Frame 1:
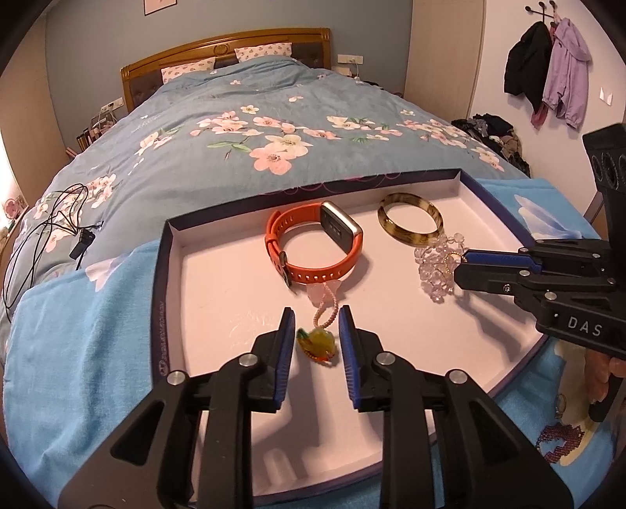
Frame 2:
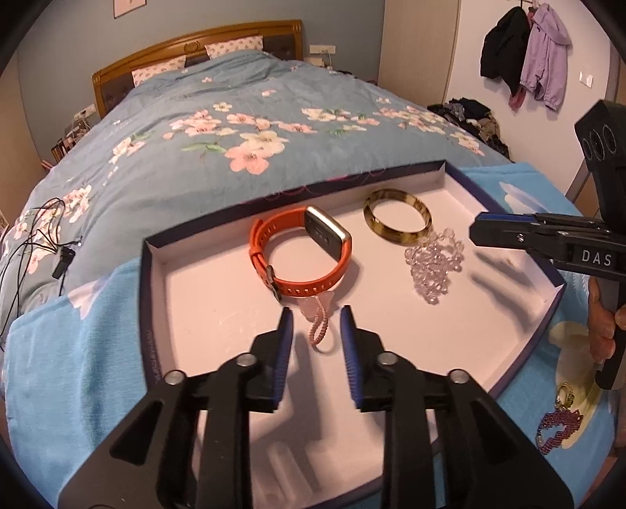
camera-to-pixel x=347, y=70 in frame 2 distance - 186.2 cm
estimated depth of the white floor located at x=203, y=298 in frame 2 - 14.9 cm
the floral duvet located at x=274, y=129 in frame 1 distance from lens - 49.4 cm
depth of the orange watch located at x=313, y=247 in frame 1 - 18.3 cm
